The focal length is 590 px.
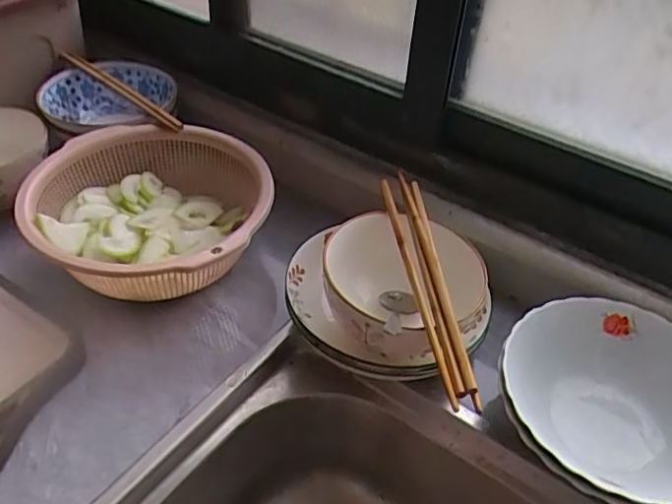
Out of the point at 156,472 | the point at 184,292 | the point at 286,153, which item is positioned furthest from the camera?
the point at 286,153

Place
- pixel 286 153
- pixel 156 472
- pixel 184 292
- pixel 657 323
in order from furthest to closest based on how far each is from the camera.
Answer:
pixel 286 153 > pixel 184 292 > pixel 657 323 > pixel 156 472

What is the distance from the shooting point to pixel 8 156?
2.016ft

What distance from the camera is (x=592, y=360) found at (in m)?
0.504

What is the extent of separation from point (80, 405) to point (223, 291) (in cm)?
16.2

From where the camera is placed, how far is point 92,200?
58.5 centimetres

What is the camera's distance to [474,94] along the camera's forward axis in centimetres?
54.3

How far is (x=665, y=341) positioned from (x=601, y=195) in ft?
0.413

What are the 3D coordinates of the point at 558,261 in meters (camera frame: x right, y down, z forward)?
(0.195, 0.008, 0.519)

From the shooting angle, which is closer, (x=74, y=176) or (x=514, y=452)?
(x=514, y=452)

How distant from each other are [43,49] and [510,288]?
0.588 m

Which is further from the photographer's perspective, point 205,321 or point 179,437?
point 205,321

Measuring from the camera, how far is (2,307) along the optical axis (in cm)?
51.8

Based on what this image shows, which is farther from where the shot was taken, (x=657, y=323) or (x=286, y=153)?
(x=286, y=153)

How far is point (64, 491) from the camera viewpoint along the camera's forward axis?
1.375 feet

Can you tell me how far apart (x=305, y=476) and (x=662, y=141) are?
43.2cm

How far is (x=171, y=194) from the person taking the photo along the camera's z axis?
62.0 cm

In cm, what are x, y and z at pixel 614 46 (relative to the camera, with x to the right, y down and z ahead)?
(22.0, -16.2, 46.8)

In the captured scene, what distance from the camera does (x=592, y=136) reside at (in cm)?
51.0

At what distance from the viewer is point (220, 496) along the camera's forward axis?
1.611 feet

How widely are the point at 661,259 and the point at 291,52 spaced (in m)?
0.395

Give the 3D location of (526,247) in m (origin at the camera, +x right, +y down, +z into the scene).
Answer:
(0.171, -0.004, 0.529)

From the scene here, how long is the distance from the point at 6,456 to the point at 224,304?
20.9 centimetres
